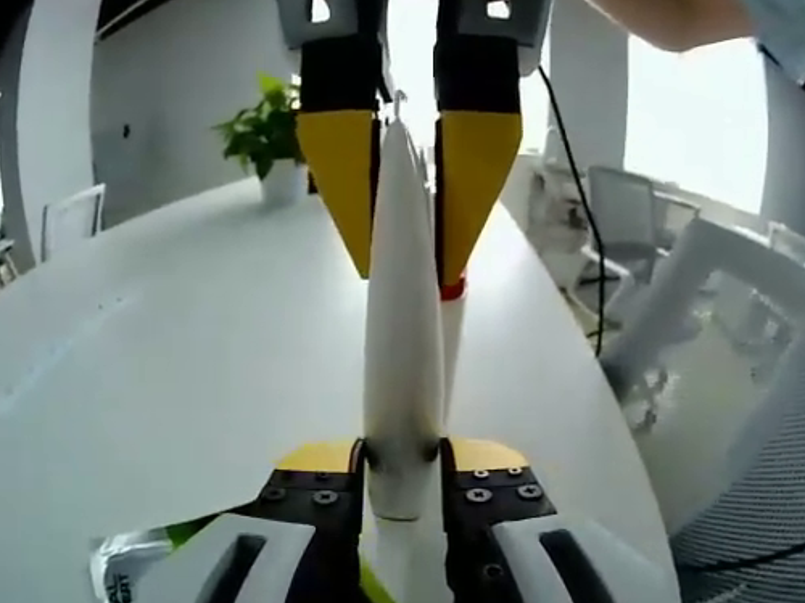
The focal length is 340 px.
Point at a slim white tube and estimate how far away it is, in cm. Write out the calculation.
Position in the image: (401, 332)
Opposite edges: (366, 319), (440, 319)
Apparent size = 440 - 366 = 74 px
Actual size ≈ 1.9 cm
Distance from the camera = focal length * actual size / apparent size = 340 * 1.9 / 74 = 8.7 cm
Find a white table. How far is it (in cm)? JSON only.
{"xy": [163, 365], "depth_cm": 26.2}
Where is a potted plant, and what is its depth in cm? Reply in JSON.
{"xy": [268, 139], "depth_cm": 78.3}
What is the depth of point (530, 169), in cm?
190.2
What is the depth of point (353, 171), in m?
0.081
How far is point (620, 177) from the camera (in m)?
1.109
